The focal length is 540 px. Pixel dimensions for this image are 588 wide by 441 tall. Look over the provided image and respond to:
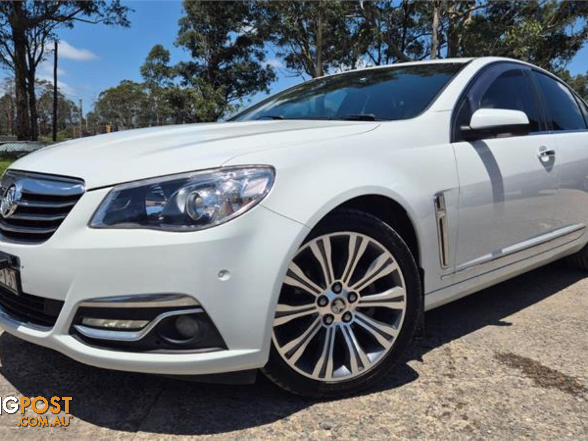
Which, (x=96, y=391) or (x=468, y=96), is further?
(x=468, y=96)

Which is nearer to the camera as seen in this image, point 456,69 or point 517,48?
point 456,69

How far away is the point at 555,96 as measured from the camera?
3.85 m

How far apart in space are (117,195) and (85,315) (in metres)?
0.45

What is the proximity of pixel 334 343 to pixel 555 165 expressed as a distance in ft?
6.72

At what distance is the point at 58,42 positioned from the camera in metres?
33.5

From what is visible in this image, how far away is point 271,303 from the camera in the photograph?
196cm

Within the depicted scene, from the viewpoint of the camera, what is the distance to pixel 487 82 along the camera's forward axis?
315 cm

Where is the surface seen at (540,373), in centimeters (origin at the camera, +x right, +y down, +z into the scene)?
(117, 73, 254)

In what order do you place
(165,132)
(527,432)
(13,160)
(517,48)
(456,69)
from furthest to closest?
(13,160) > (517,48) > (456,69) > (165,132) > (527,432)

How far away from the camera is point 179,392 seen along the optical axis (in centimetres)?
232

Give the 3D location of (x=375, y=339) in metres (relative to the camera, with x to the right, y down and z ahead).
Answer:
(0.35, 0.51, 2.33)

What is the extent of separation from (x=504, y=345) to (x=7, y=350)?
2612 millimetres

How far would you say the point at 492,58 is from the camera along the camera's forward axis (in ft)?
11.1

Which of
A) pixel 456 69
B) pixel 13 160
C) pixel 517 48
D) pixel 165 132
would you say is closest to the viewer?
pixel 165 132

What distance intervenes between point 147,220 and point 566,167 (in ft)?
9.22

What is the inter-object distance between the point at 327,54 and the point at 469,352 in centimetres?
2441

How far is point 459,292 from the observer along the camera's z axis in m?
2.77

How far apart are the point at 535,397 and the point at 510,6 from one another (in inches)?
903

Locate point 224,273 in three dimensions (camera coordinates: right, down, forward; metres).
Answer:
(-0.24, 0.19, 1.88)

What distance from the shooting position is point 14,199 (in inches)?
88.5

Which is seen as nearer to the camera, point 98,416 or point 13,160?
point 98,416

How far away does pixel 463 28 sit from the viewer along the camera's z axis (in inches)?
835
